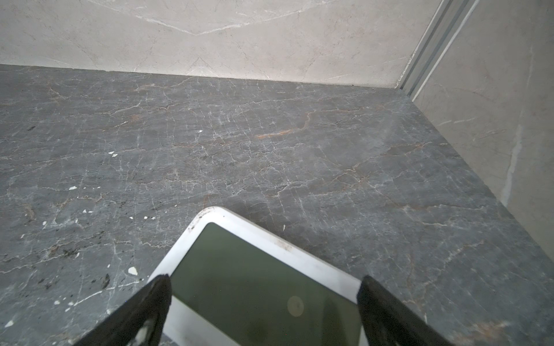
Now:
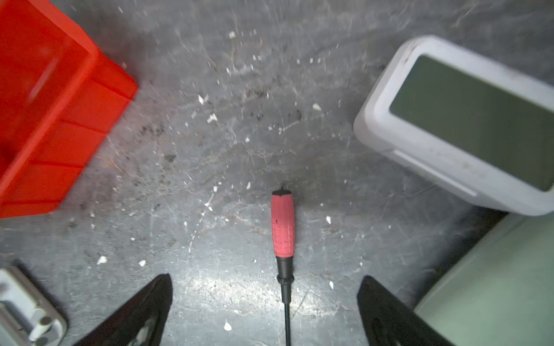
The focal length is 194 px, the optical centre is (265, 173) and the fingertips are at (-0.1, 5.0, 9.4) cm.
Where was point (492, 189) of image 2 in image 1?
out of view
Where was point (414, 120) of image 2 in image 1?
[187, 297]
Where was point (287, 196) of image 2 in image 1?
out of view
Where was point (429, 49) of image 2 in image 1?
[216, 219]
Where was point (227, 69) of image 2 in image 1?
[44, 221]
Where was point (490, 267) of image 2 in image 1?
out of view
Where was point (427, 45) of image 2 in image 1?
[215, 215]
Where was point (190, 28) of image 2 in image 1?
[29, 179]
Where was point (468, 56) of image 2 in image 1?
[248, 226]
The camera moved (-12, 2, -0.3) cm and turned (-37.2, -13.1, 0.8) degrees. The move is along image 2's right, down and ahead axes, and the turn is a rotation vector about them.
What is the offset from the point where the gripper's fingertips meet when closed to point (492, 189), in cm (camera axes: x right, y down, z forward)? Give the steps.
Same point in image 1: out of view, so can't triangulate
Depth by eye ≈ 12.9 cm
Right of the camera = (x - centre x) * depth / focal length = (492 - 265) * 12.9 / 194 = 15.1 cm
Down from the camera = (y - centre y) * depth / focal length = (189 - 173) * 12.9 / 194 = 1.1 cm
Offset = (right, down, depth) - fingertips = (15.1, 1.1, 12.9) - (-0.1, 5.0, 9.4) = (15.2, -3.9, 3.5) cm
Would closing now pinch that exact spot? no
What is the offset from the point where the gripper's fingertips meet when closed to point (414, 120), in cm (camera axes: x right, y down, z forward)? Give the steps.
Same point in image 1: (187, 297)
Lens distortion: small
Without the rotation = (187, 297) rotated by (37.2, 13.1, -0.8) degrees = (244, 155)
Disparity in x = 244 - 414 = -170 px
Pixels from centre = 244 - 265 = -21 px
Depth = (focal length * move right - pixels from centre * move ahead) / disparity = (194 * (-12) - (-21) * (-0.3)) / (-170) = (-2328 - 6.3) / (-170) = -2334.3 / (-170) = 13.7 cm
Right of the camera ≈ 10.6 cm
Down from the camera ≈ -3.5 cm
Offset = (right, down, depth) - fingertips = (10.6, -3.5, 13.7) - (-0.1, 5.0, 9.4) = (10.7, -8.5, 4.3) cm
Would closing now pinch that exact spot? no
